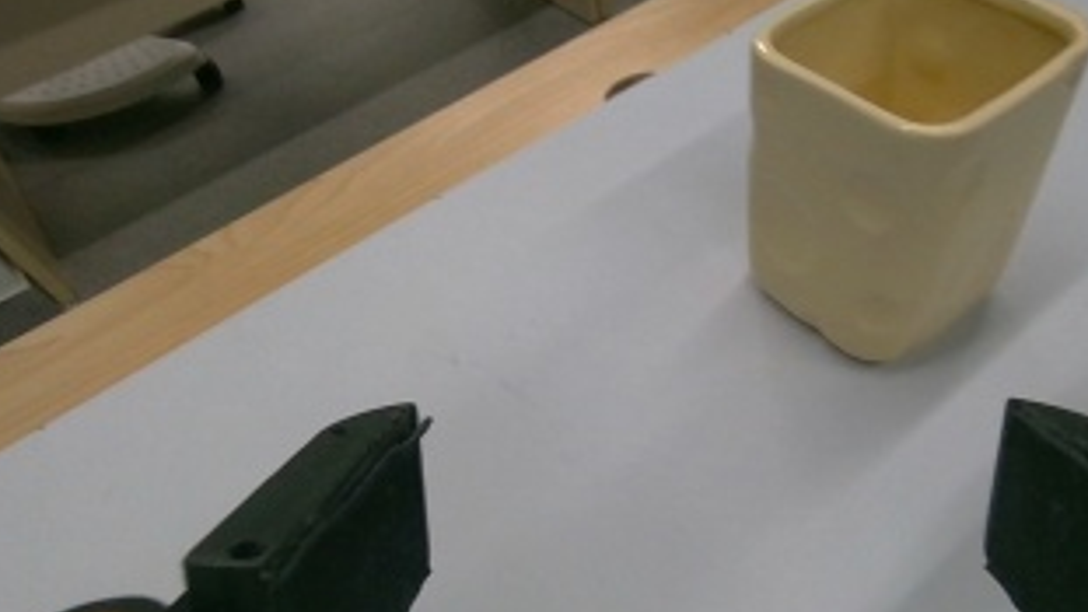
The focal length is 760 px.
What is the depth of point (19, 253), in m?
1.159
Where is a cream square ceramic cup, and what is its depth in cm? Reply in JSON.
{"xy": [914, 75], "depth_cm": 27.7}
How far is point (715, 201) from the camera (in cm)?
35.2
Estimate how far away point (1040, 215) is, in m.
0.325
